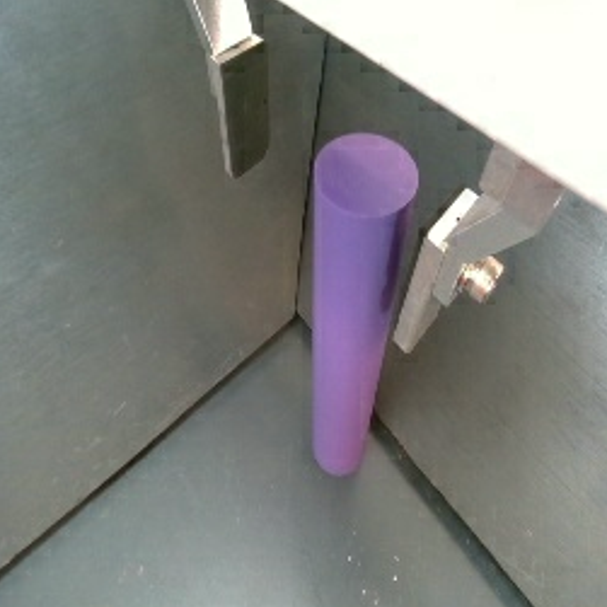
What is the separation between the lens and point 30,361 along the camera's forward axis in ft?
0.644

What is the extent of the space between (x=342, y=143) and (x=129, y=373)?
166mm

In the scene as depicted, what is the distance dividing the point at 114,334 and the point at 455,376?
0.634 ft

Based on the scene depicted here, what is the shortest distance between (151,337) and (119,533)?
0.084 m

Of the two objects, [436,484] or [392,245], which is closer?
[392,245]

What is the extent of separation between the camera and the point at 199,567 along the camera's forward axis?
0.200 meters

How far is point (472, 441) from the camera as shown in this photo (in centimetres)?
20.1

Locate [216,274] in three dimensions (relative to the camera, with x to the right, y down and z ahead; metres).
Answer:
(-0.056, -0.014, 0.243)

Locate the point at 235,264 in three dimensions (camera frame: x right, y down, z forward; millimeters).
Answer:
(-45, -19, 249)

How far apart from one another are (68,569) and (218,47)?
0.212m

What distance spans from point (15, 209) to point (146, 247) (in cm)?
6.5

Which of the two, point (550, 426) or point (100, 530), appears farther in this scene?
point (100, 530)

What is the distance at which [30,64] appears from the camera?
0.638ft

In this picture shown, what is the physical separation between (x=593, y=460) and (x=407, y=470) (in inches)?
3.52

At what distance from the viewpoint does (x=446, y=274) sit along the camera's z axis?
11.2cm

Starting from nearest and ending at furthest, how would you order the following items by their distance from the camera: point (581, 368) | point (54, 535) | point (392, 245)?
point (392, 245), point (581, 368), point (54, 535)

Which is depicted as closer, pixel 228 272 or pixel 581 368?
pixel 581 368

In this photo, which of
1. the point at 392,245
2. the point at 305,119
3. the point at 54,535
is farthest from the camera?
the point at 305,119

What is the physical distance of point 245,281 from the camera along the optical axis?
0.253m

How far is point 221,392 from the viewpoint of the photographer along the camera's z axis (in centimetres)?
25.0

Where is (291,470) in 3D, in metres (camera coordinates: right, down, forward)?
(-0.007, 0.075, 0.225)

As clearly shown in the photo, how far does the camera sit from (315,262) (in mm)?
135

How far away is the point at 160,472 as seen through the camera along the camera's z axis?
225mm
